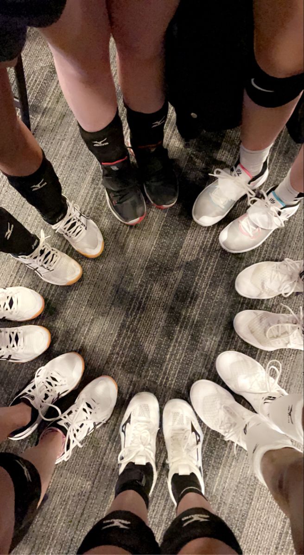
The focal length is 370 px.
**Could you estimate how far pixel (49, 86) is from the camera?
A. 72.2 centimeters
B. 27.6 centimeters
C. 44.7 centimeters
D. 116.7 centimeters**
D

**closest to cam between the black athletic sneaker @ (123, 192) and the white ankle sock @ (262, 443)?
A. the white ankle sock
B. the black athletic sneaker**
A

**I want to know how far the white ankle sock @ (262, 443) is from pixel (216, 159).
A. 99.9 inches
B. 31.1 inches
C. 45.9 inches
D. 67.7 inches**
B

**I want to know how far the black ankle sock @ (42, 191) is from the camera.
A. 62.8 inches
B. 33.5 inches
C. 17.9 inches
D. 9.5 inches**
B

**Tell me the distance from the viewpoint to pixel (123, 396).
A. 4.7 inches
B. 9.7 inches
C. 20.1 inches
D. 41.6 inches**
D

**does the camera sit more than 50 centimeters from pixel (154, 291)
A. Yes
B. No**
A

